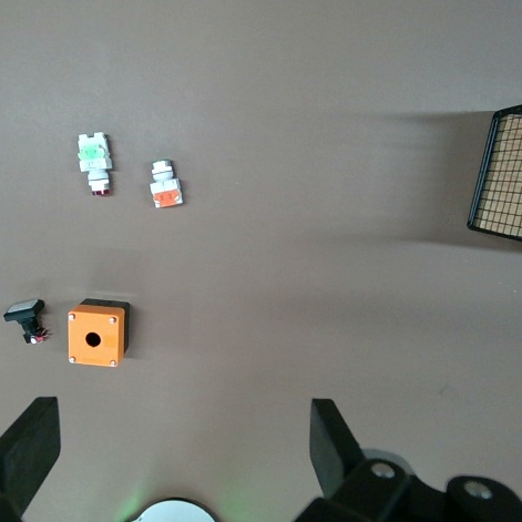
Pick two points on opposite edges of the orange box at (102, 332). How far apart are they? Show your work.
Real size ≈ 8.2 cm
Edge pixels: (69, 331), (128, 334)
Size in pixels = sqrt((128 - 69)^2 + (334 - 331)^2) = 59 px
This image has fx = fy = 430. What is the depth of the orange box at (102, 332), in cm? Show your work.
Distance from the camera = focal length * real size / size in pixels = 430 * 8.2 / 59 = 59.8 cm
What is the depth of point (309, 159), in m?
0.590
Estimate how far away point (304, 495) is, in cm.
69.6
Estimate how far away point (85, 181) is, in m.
0.614
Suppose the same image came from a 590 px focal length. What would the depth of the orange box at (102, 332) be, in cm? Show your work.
Distance from the camera = focal length * real size / size in pixels = 590 * 8.2 / 59 = 82.0 cm
